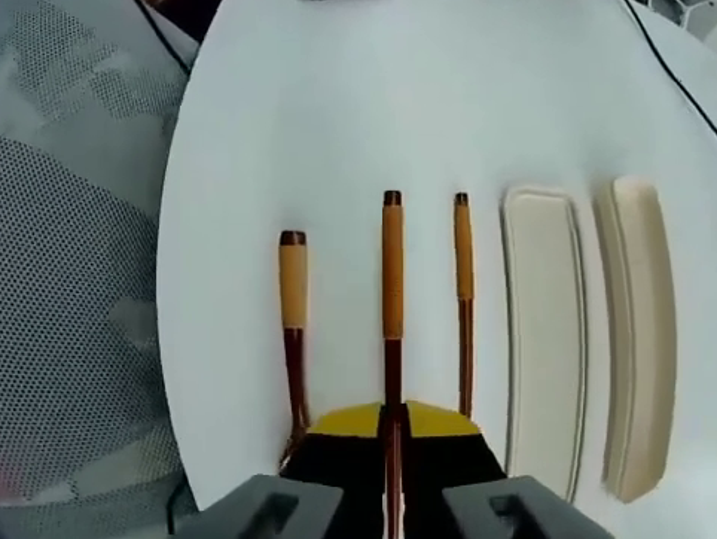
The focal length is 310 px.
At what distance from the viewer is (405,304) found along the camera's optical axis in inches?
6.80

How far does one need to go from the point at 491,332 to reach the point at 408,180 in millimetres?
103

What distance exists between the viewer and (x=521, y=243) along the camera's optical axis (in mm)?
172

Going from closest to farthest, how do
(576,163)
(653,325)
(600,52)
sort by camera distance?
(653,325)
(576,163)
(600,52)

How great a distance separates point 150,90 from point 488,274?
318 mm

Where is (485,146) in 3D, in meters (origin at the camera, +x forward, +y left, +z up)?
(0.186, -0.083, 0.082)

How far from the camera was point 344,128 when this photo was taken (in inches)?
7.67

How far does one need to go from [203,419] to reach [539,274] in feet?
0.754

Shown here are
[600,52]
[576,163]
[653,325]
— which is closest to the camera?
[653,325]

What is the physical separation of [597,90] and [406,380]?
29.6cm

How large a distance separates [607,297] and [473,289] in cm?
10.0

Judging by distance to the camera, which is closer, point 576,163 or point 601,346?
point 601,346

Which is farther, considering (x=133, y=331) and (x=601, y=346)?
(x=133, y=331)

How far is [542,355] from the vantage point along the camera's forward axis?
160mm

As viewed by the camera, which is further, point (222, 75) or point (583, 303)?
point (222, 75)

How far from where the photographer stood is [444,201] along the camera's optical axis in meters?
0.181

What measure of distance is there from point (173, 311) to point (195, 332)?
23 mm

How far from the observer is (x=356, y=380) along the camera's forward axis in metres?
0.167

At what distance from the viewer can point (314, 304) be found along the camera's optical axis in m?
0.176

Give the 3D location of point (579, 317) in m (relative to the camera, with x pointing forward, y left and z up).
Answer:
(0.161, -0.138, -0.031)

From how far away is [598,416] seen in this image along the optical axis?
148 mm

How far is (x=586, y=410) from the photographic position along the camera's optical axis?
0.150 meters

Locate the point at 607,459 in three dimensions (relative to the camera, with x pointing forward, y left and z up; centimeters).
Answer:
(13.9, -17.1, -13.8)
